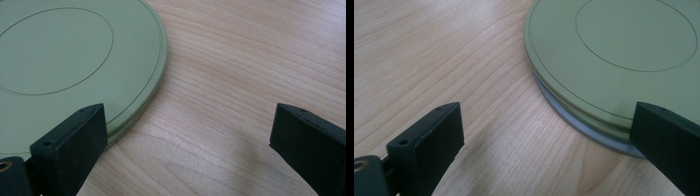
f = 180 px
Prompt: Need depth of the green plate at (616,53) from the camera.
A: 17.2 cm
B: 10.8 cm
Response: B: 10.8 cm

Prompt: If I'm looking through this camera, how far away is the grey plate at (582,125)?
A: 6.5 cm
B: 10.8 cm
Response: B: 10.8 cm

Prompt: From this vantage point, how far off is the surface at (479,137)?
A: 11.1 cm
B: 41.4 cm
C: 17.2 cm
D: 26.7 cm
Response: A: 11.1 cm

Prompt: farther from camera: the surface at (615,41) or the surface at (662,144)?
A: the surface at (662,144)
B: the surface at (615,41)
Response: B: the surface at (615,41)

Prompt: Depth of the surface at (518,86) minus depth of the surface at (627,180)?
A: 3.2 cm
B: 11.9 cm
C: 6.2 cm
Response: A: 3.2 cm

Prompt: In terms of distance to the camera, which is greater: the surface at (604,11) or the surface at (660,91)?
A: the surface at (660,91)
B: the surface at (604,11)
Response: B: the surface at (604,11)

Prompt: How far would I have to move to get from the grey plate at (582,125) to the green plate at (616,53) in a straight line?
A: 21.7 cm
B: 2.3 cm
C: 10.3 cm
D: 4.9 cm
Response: D: 4.9 cm

